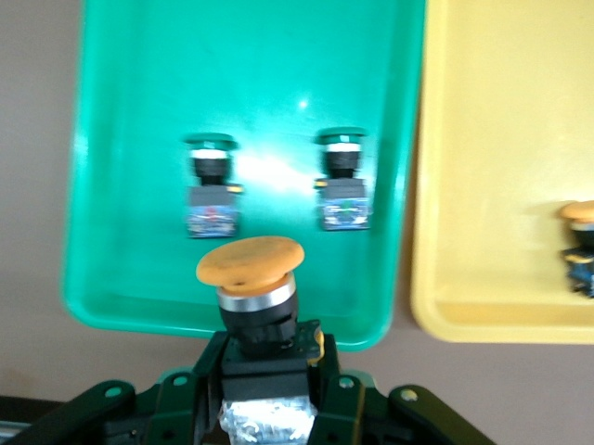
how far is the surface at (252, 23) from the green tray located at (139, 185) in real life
Around 15.9 cm
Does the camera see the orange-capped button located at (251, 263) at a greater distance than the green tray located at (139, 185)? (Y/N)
N
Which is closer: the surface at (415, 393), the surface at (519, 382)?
The surface at (415, 393)
